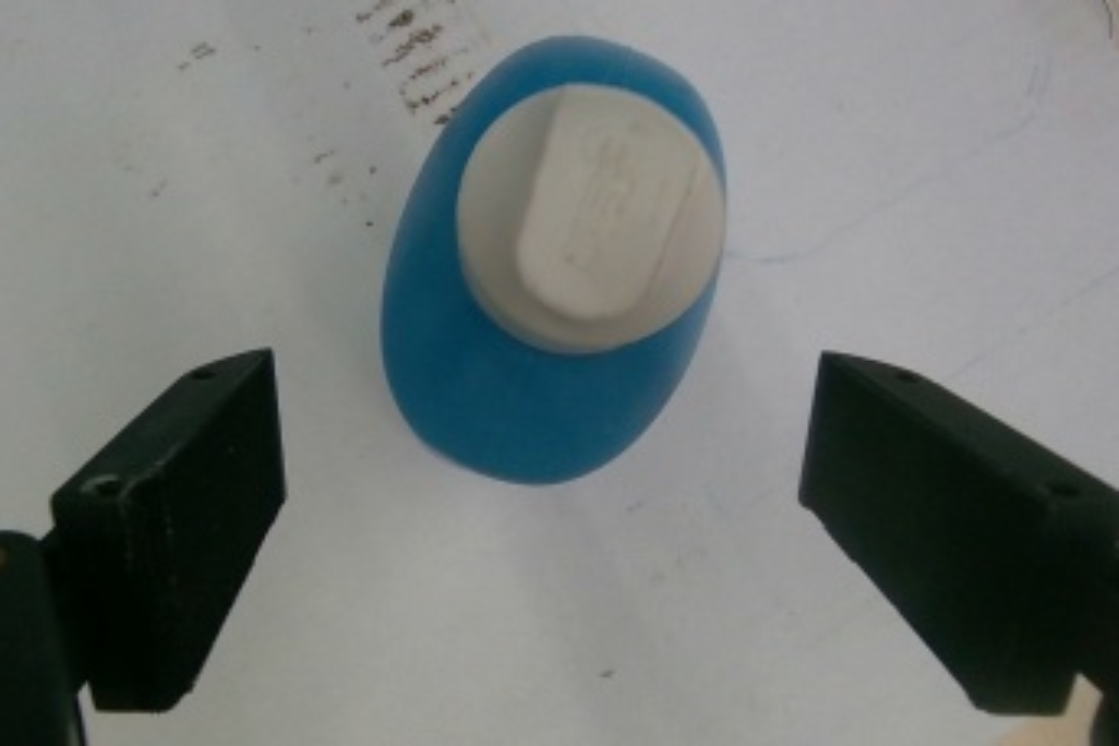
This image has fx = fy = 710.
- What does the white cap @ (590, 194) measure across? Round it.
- Close to 0.03 m.
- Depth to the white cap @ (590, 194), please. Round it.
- Estimated at 0.08 m.
